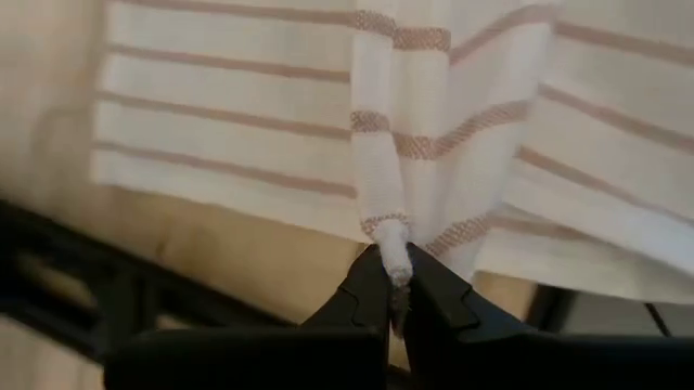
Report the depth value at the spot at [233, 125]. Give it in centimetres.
approximately 22.3 centimetres

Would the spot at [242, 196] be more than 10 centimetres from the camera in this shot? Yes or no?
yes

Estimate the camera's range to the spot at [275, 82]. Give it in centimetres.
approximately 21.1 centimetres

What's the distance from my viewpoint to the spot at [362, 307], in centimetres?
approximately 6.5 centimetres

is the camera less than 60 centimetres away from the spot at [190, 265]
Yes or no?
yes

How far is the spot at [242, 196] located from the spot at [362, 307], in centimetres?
approximately 17.8 centimetres

